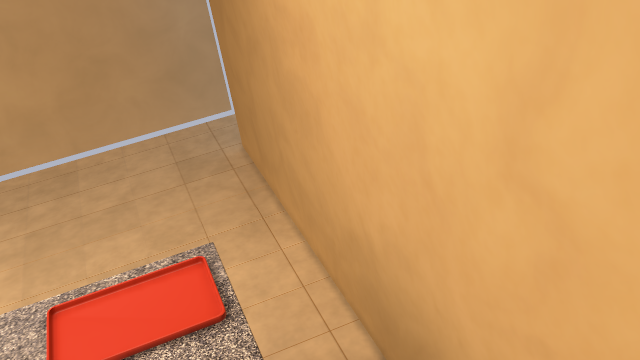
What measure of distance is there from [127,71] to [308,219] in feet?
7.501

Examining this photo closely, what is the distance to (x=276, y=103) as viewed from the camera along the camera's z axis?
2.997m

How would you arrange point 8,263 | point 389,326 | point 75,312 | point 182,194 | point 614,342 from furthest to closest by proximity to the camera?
point 182,194
point 8,263
point 389,326
point 75,312
point 614,342

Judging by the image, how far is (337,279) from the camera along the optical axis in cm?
294.2

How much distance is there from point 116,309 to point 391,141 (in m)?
0.947

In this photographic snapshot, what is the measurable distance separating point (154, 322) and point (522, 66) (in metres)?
1.186

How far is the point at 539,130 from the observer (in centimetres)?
109.6

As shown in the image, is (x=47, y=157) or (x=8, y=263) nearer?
(x=8, y=263)

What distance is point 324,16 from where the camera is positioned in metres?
1.966

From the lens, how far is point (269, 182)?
3.873 m

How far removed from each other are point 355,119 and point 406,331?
81.0cm

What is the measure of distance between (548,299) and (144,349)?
40.29 inches

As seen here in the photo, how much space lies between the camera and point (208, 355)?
1.540 metres

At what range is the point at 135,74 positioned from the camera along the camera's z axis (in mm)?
4615

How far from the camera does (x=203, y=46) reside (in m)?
4.717

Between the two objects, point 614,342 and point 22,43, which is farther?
point 22,43

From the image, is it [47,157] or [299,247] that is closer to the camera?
[299,247]

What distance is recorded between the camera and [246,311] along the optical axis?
2.932 m

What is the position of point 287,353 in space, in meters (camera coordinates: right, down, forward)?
(-0.146, 0.780, 2.666)

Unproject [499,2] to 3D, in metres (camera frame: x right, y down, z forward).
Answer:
(0.330, -0.326, 1.090)

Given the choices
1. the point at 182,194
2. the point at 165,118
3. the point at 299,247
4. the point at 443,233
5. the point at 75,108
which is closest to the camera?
the point at 443,233

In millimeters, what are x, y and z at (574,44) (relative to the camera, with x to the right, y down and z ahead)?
(406, -216, 946)

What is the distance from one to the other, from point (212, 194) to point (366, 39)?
95.35 inches
